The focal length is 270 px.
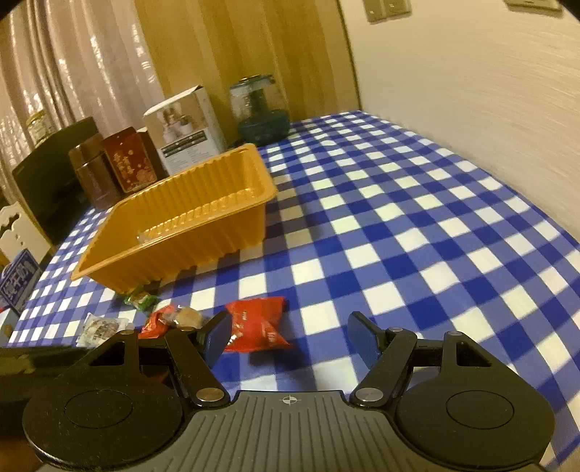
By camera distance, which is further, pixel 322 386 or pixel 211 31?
pixel 211 31

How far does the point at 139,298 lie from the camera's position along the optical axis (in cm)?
27.6

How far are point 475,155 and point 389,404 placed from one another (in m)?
0.425

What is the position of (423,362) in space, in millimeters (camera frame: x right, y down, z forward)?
(46, 38, 79)

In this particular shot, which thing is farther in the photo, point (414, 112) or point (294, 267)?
point (414, 112)

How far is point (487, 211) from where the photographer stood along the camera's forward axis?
0.253 m

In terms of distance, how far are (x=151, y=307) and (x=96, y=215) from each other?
1.648 ft

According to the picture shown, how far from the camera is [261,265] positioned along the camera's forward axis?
11.11 inches

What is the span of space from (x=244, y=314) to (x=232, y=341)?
0.076ft

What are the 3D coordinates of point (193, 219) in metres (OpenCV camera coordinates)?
(-0.154, -0.049, 0.412)

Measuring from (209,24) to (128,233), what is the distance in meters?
0.545

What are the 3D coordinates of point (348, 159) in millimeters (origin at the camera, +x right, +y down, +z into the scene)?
(100, -155, 439)

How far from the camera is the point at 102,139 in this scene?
1.776 feet

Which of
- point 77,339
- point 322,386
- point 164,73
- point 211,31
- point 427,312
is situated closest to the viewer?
point 322,386

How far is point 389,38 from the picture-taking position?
1.308ft

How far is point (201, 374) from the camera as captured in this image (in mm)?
66

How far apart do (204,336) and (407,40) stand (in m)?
0.550

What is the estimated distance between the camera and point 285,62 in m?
0.582

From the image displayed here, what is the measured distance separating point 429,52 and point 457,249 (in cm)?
34.8

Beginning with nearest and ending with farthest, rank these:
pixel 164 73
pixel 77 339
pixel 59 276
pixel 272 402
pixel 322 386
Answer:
pixel 272 402 < pixel 322 386 < pixel 77 339 < pixel 59 276 < pixel 164 73

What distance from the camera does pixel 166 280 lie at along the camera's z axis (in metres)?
0.305

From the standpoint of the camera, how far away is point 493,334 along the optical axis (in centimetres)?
15.3

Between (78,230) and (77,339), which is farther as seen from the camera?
(78,230)
